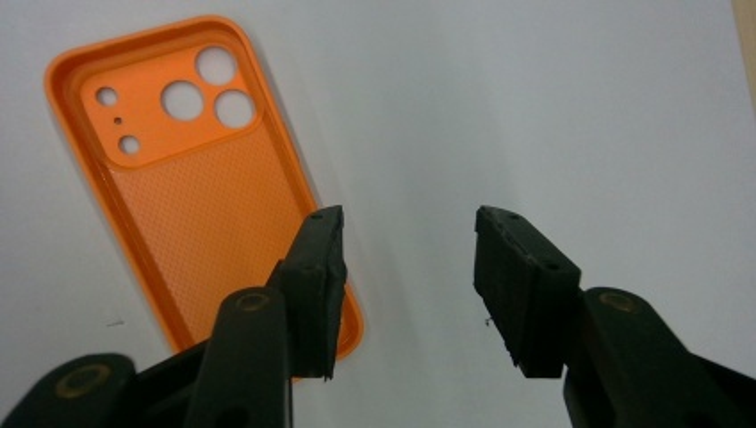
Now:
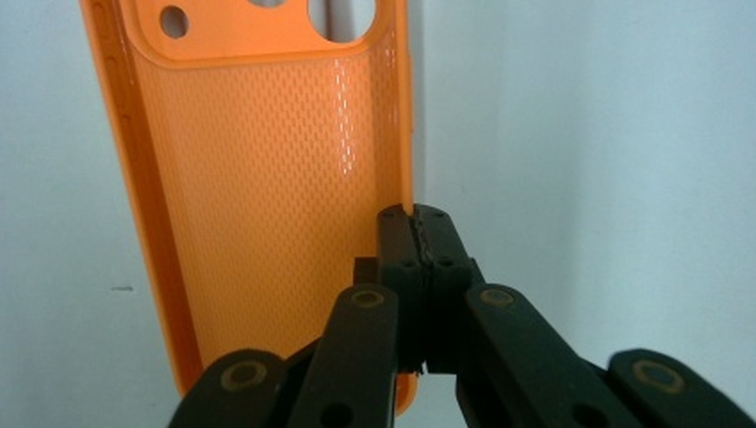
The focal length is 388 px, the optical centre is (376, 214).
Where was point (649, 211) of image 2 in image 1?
[488, 166]
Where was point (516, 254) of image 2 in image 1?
[405, 217]
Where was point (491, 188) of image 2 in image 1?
[373, 175]
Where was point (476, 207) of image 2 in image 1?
[367, 191]
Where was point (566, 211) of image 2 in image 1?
[430, 179]
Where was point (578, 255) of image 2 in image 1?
[450, 208]
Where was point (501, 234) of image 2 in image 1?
[391, 206]
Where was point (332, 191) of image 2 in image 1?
[261, 203]
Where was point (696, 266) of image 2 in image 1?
[534, 196]
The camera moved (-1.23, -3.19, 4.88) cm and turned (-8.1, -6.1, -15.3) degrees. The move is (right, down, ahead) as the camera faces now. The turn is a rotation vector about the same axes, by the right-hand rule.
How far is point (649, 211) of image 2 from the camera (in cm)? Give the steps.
In image 1: (488, 166)
Lens distortion: small
Corrected for the turn = (488, 166) rotated by (8.1, 6.1, 15.3) degrees = (554, 146)
Parallax in x = 554 - 649 = -95 px
Pixels from centre = 554 - 376 = 178 px
Depth = (focal length * move right - pixels from centre * move ahead) / parallax = (388 * (-1.23) - 178 * 4.88) / (-95) = (-477.24 - 868.64) / (-95) = -1345.88 / (-95) = 14.2 cm
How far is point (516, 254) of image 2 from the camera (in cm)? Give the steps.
In image 1: (405, 217)
Lens distortion: small
Corrected for the turn = (405, 217) rotated by (8.1, 6.1, 15.3) degrees = (453, 175)
Parallax in y = 175 - 254 = -79 px
Pixels from centre = 175 - 214 = -39 px
Depth = (focal length * move down - pixels from centre * move ahead) / parallax = (388 * (-3.19) - (-39) * 4.88) / (-79) = (-1237.72 - (-190.32)) / (-79) = -1047.4 / (-79) = 13.3 cm
